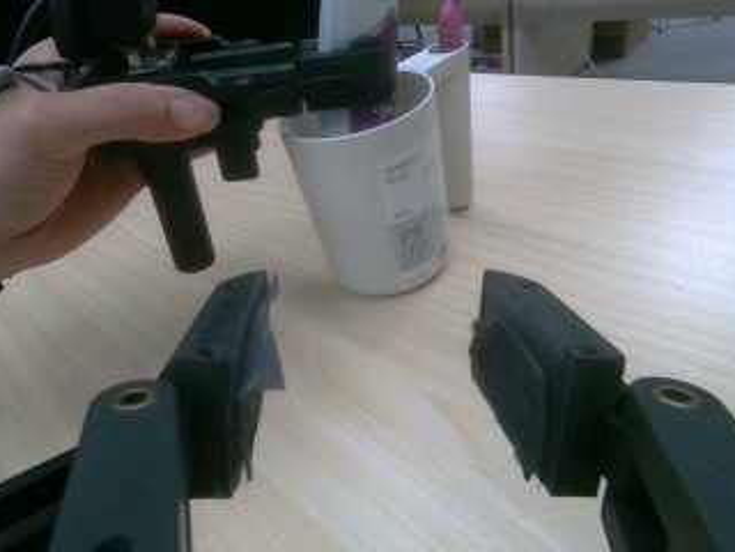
(1) The spot at pixel x=621, y=51 and the white cup at x=377, y=189: distance, in millimetres? Reply in plain English.
Solution: That's roughly 1996 mm.
(2) Need to know how much deeper the spot at pixel x=621, y=51 is than the white cup at x=377, y=189. Measure in millimetres. Reply in plain English.
Solution: The spot at pixel x=621, y=51 is farther by 1615 mm.
(3) What is the true 3D distance from the spot at pixel x=357, y=357 to the spot at pixel x=515, y=251, in millimetres? Reply in plain English.
Solution: That's roughly 107 mm.
(4) Distance from camera: which is greater, the spot at pixel x=506, y=270 or the spot at pixel x=33, y=221? Reply in plain English.
Solution: The more distant is the spot at pixel x=506, y=270.
(5) Measure the spot at pixel x=531, y=79 to the spot at pixel x=322, y=442, straight line. Measure in millimetres. Reply in plain English.
Solution: About 370 mm apart.
(6) Tell me the distance from the viewpoint to the spot at pixel x=357, y=357. Measure in millimetres. Reply in plain English.
Solution: Roughly 244 mm.
